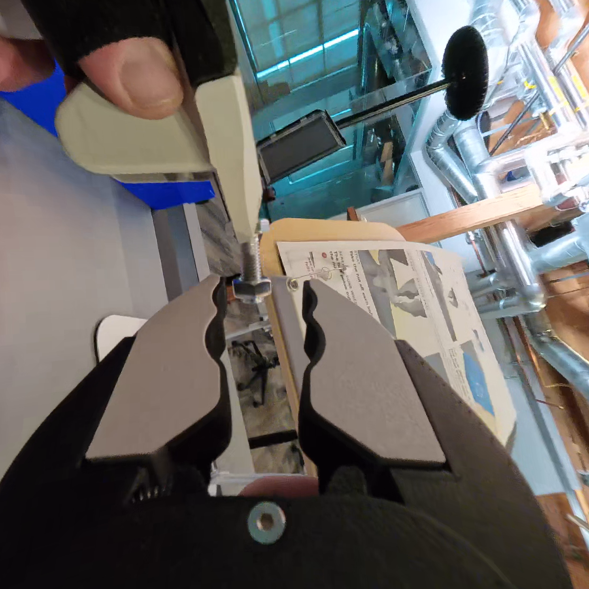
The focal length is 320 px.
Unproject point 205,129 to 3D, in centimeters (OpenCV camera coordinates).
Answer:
(-2.9, -5.1, 9.8)

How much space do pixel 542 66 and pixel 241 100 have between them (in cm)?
343.4

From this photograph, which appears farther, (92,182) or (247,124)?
(92,182)

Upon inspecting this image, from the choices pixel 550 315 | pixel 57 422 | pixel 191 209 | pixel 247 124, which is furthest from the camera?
pixel 550 315

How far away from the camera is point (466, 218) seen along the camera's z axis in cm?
268.6

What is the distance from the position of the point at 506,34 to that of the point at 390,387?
372.4 centimetres

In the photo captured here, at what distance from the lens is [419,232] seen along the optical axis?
2719 millimetres

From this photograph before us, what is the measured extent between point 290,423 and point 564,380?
3093 mm

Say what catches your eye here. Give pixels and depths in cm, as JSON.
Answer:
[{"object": "nut", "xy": [250, 289], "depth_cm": 14.0}]

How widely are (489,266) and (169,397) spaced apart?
4493mm

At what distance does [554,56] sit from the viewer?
2.625 meters

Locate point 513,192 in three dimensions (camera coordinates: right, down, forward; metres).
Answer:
(1.672, -0.788, 2.671)

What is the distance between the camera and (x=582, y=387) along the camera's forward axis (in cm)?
279.1

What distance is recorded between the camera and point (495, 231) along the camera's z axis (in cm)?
293.2

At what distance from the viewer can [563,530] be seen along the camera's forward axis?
4823 millimetres

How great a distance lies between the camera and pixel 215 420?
6.9 centimetres

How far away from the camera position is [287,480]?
0.133m
